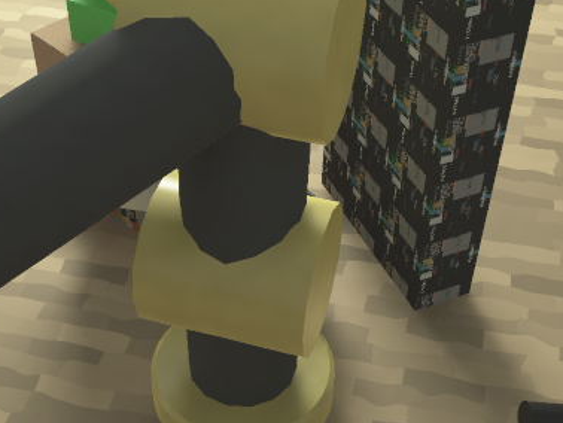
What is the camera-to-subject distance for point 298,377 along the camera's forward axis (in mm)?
715

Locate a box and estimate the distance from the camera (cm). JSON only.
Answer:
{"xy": [426, 81], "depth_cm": 69.4}

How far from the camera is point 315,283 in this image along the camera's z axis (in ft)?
1.99

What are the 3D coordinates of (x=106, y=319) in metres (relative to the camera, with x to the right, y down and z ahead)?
(-0.148, 0.092, 0.800)

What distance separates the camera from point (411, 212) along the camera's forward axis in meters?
0.77

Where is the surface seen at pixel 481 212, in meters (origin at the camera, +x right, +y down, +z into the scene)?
(0.159, 0.001, 0.765)

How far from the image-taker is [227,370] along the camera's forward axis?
2.188 ft

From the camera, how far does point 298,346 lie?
2.005 feet

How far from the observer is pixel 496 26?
0.64m

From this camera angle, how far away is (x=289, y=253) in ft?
1.95

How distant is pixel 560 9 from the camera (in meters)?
1.19
